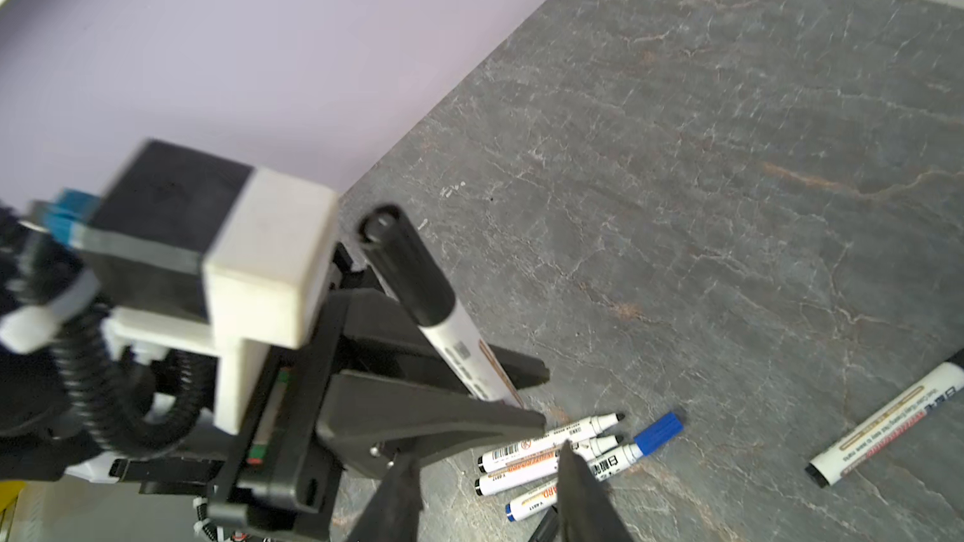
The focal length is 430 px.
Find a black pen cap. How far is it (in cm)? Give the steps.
Location: (393, 246)
Opposite edges: (384, 280), (429, 252)
Size in the image = sqrt((429 - 384)**2 + (280 - 252)**2) = 53 px
Physical size ~ 1.2 cm
Distance from the camera = focal length * physical size / size in the image = 430 * 1.2 / 53 = 9.7 cm
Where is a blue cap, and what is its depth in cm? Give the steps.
Location: (668, 424)
Opposite edges: (639, 448), (679, 419)
Size in the image = sqrt((679 - 639)**2 + (448 - 419)**2) = 49 px
Physical size ~ 3.5 cm
Distance from the camera = focal length * physical size / size in the image = 430 * 3.5 / 49 = 30.7 cm
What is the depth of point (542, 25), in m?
0.607
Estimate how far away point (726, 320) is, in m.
0.329
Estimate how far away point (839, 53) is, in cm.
38.3
